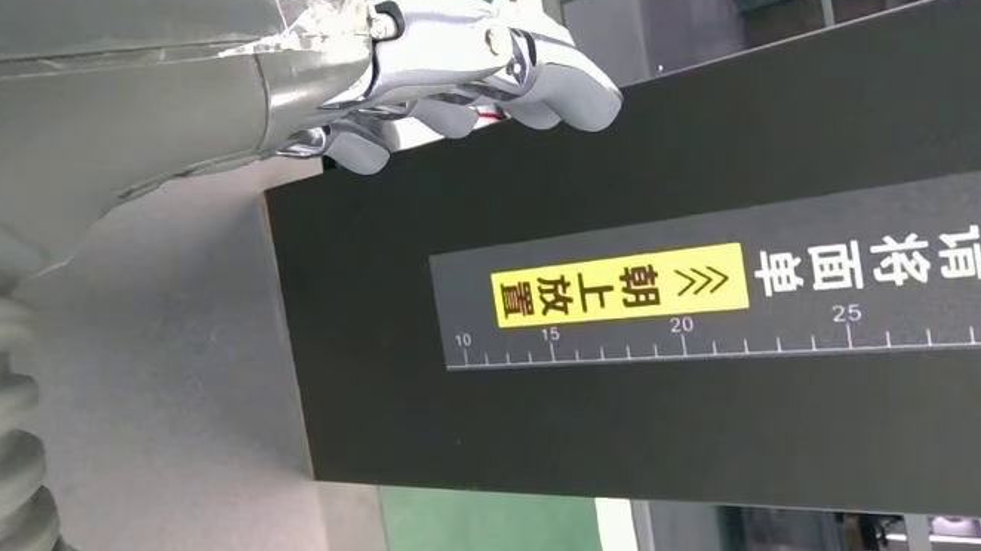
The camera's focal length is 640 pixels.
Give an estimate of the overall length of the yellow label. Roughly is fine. About 9 centimeters, I think.
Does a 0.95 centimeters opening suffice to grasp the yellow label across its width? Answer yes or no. no
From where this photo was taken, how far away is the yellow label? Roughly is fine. Close to 22 centimeters.
